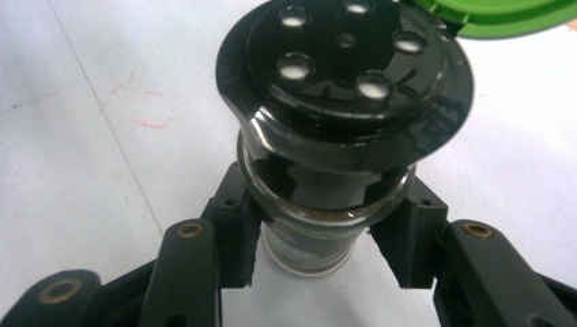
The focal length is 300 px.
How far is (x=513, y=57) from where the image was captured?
0.636 ft

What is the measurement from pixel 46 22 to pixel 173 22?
90mm

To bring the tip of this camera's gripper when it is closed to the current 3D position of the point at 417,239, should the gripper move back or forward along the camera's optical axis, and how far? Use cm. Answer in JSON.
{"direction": "back", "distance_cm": 4.2}

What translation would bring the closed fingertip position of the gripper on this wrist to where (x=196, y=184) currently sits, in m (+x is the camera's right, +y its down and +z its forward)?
(-0.055, 0.002, 0.038)

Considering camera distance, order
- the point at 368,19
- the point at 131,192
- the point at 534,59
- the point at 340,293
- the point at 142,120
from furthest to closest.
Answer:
the point at 534,59, the point at 142,120, the point at 131,192, the point at 340,293, the point at 368,19

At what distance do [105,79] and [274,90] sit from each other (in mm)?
191

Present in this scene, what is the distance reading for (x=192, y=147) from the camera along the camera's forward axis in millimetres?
161

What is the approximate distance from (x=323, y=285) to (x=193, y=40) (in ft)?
0.578

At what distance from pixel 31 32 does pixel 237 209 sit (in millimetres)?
241

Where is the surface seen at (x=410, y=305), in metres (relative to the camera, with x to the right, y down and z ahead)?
(0.052, 0.059, 0.123)

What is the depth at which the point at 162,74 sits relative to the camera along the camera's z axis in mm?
187

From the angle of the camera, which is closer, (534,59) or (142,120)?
(142,120)

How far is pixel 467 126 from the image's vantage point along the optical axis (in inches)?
6.58

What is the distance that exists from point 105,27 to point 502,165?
0.878ft

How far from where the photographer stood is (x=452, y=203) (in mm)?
145

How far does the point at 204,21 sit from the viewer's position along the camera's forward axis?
0.213 m

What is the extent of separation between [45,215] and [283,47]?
0.522ft

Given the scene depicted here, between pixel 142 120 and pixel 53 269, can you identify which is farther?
pixel 142 120

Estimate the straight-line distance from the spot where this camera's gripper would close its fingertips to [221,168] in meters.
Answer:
0.061

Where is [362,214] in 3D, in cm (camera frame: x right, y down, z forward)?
(1.4, 1.0, 5.6)

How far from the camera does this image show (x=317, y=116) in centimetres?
3.6

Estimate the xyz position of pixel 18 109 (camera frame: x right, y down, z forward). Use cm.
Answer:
(-15.8, -3.2, 17.2)

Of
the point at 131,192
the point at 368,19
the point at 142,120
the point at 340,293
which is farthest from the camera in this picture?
the point at 142,120

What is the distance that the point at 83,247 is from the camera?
134mm

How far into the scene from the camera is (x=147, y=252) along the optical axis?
134 mm

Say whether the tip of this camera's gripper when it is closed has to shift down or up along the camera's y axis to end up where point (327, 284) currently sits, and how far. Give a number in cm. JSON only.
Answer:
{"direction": "down", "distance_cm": 4.3}

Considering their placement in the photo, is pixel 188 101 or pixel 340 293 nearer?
pixel 340 293
